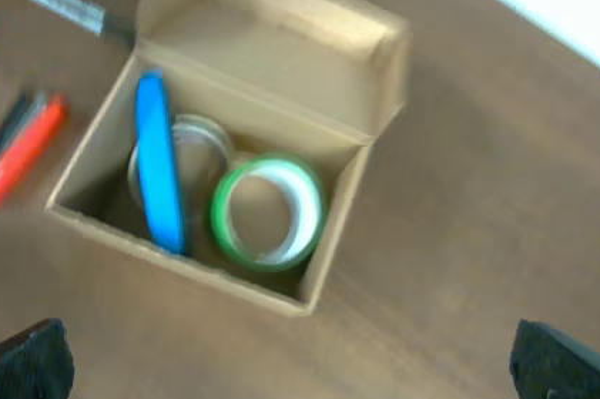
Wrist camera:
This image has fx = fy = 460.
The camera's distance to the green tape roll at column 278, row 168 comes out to 15.0 inches.
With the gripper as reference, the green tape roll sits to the left.
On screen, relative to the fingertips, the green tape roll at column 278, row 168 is higher.
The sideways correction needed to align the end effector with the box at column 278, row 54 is 0.7 inches left.
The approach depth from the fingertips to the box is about 13.1 inches.
